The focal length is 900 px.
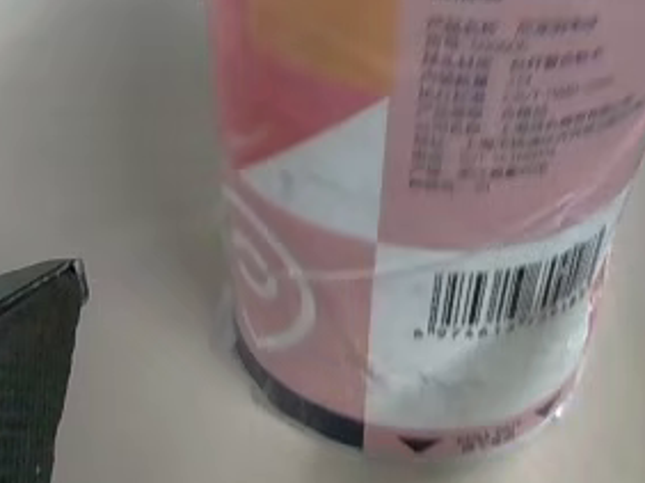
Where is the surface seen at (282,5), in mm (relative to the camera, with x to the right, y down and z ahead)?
(-4, -24, 90)

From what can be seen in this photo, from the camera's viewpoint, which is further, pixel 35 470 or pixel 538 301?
pixel 538 301

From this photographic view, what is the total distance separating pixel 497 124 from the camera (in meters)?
0.093

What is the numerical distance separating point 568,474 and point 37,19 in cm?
16.1

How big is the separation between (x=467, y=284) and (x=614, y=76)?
0.032 m

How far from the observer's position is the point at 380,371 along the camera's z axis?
12.5 centimetres

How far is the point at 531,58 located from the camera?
0.287 ft

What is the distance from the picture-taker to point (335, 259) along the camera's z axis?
0.113 meters

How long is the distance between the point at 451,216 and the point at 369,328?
0.078 feet

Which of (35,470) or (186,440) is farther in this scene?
(186,440)

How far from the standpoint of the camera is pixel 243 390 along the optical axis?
142 mm

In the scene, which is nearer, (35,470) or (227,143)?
(35,470)

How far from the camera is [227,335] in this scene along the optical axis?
5.90 inches

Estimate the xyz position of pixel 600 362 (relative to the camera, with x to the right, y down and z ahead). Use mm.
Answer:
(45, 20, 145)

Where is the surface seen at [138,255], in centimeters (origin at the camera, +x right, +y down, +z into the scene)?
(-3.3, 0.2, 16.2)

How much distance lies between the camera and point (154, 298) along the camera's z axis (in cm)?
15.5

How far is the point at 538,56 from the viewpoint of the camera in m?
0.087

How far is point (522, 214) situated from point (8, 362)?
0.058 meters

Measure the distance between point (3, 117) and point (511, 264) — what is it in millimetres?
124

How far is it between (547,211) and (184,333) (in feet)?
0.227

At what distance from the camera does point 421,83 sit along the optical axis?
0.294ft
